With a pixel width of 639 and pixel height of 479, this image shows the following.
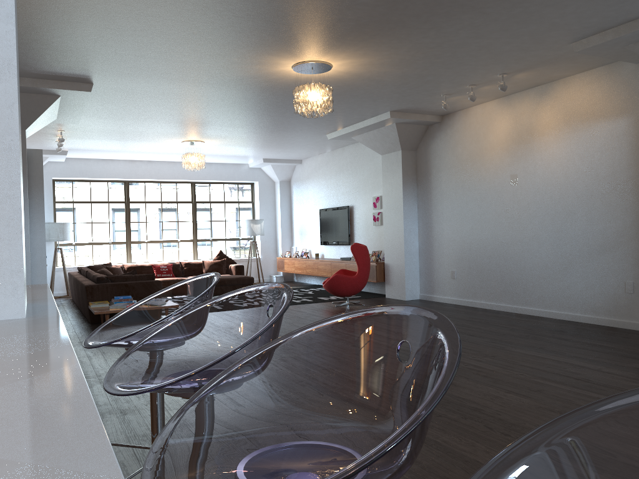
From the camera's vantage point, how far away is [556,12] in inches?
186

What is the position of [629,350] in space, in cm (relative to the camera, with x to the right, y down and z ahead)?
(285, 102, 508)

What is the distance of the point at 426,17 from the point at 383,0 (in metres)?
0.56

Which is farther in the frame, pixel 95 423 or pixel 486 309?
pixel 486 309

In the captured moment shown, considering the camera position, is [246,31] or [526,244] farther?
[526,244]

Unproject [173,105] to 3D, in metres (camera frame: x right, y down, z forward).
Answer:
(-2.01, -1.84, 7.60)

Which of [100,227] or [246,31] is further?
[100,227]

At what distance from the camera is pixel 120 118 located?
27.2 ft

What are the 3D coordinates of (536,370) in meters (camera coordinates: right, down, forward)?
(1.76, 1.06, 4.47)

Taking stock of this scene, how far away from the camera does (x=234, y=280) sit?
11.2 m

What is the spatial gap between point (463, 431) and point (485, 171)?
18.2ft

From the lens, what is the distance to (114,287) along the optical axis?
25.9ft

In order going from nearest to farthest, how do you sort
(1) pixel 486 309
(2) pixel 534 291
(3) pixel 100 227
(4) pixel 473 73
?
(4) pixel 473 73 → (2) pixel 534 291 → (1) pixel 486 309 → (3) pixel 100 227

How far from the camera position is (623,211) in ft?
20.3

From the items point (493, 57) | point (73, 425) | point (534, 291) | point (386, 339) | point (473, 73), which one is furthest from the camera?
point (534, 291)

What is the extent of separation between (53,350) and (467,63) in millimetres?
5644

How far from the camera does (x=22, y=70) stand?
5878 mm

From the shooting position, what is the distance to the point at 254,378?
1.08 meters

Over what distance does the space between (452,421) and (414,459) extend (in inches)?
110

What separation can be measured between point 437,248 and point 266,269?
238 inches

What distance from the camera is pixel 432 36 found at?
5219mm

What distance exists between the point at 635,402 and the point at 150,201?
43.8 feet

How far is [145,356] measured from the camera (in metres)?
1.55
